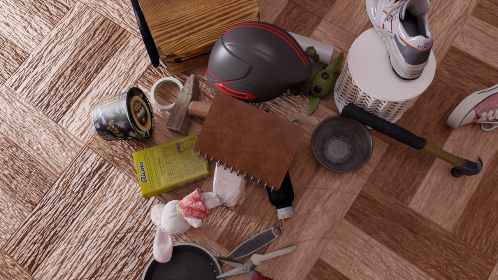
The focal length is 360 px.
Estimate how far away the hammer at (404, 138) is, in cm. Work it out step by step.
Edge pixels: (340, 113), (479, 172)
Real span across the line of sight ≈ 34.6 cm
Span in the image = √((479 - 340)² + (172 - 113)²) = 151 px
Depth = focal length · real span / span in the image = 360 · 34.6 / 151 = 82.5 cm
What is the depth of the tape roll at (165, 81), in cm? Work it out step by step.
Edge pixels: (173, 76), (158, 108)
Real span across the line of sight ≈ 9.5 cm
Span in the image = √((173 - 158)² + (108 - 76)²) = 35 px
Depth = focal length · real span / span in the image = 360 · 9.5 / 35 = 97.7 cm
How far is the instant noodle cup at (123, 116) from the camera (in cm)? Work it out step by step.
Edge pixels: (92, 113), (153, 113)
Real span across the line of sight ≈ 15.7 cm
Span in the image = 153 - 92 = 61 px
Depth = focal length · real span / span in the image = 360 · 15.7 / 61 = 92.7 cm
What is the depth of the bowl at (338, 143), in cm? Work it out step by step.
Edge pixels: (311, 143), (373, 143)
Real span across the line of sight ≈ 15.2 cm
Span in the image = 373 - 311 = 62 px
Depth = focal length · real span / span in the image = 360 · 15.2 / 62 = 88.3 cm
